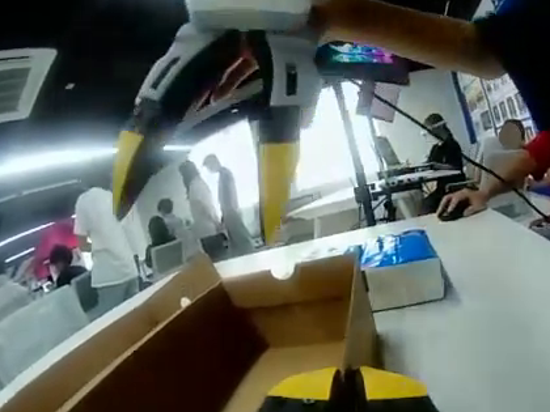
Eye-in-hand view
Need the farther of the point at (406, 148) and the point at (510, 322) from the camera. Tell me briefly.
The point at (406, 148).
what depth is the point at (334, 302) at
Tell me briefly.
Around 26.0 cm.
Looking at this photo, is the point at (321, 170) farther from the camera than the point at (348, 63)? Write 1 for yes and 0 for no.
1
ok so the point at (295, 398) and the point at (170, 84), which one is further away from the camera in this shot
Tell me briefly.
Probably the point at (170, 84).
